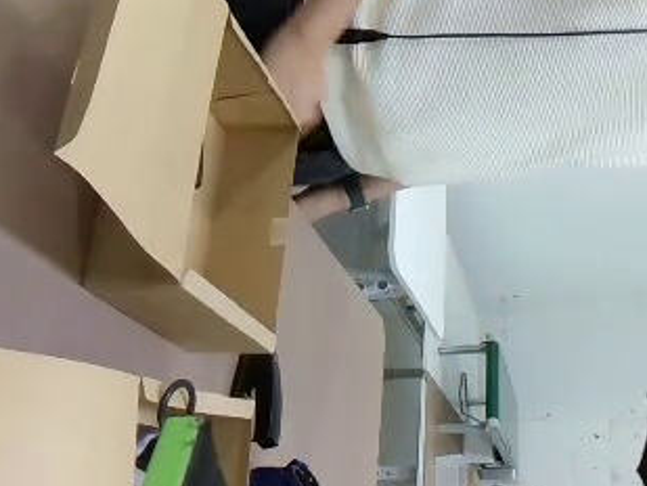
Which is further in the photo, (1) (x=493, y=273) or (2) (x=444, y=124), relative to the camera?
(1) (x=493, y=273)

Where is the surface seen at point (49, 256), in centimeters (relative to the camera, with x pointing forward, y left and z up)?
(51.5, 19.4, -1.0)

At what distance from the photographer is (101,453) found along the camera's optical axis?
420mm

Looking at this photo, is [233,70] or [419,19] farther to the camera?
[419,19]

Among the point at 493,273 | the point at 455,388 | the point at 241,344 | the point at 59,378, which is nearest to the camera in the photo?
the point at 59,378

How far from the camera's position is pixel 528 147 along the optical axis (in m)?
0.930

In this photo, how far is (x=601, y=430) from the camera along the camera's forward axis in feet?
11.633

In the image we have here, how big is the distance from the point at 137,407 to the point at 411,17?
59.7 cm

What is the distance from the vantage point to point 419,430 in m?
2.093

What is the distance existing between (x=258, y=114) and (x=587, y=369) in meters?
3.397

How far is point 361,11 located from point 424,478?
1.496m

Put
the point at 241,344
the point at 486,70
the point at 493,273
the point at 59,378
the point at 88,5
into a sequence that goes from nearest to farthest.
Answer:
1. the point at 59,378
2. the point at 88,5
3. the point at 241,344
4. the point at 486,70
5. the point at 493,273

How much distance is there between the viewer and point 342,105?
974 millimetres

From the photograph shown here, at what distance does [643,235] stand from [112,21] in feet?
11.250

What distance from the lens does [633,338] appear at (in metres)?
3.679

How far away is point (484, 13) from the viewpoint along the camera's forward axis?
0.842 meters

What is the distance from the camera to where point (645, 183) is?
3084mm

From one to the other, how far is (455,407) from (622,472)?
156.7 cm

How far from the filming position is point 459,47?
867mm

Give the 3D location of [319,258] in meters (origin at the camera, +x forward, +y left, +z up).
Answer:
(1.065, 0.006, -0.022)

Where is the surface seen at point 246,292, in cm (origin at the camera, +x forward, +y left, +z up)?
(69.0, 7.1, -4.5)

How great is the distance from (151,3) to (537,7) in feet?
1.798

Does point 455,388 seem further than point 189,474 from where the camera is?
Yes
